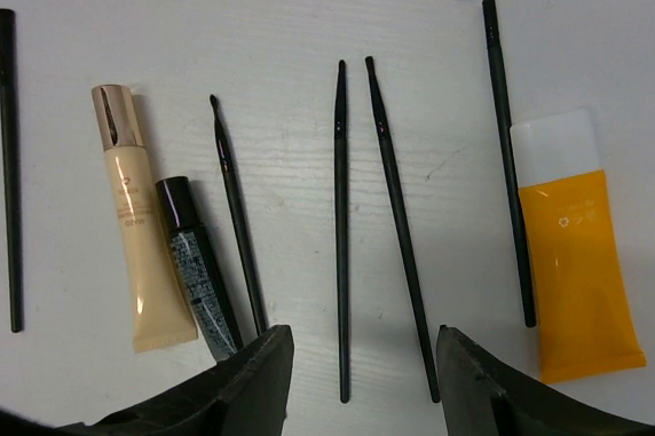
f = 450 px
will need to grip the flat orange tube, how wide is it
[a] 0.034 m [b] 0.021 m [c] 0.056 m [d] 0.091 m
a
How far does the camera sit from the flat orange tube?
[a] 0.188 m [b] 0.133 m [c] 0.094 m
a
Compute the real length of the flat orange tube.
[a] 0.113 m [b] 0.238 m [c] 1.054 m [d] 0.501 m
a
